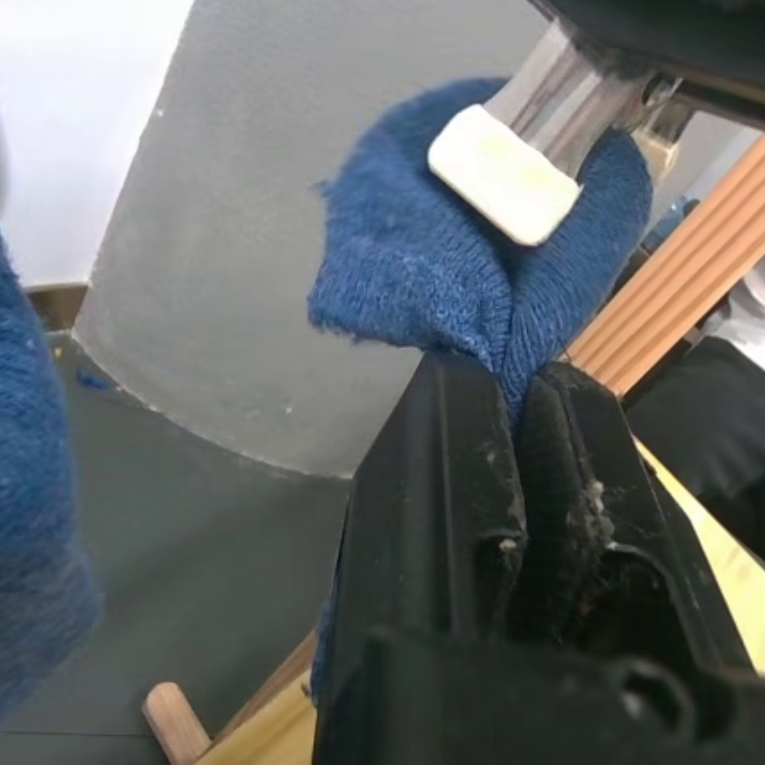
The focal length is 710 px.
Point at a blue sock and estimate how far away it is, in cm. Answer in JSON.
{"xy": [454, 275], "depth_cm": 9.6}
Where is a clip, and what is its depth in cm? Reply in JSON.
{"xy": [511, 172], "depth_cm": 9.7}
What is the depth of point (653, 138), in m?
0.110
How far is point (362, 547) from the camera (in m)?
0.066
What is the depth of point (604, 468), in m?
0.071
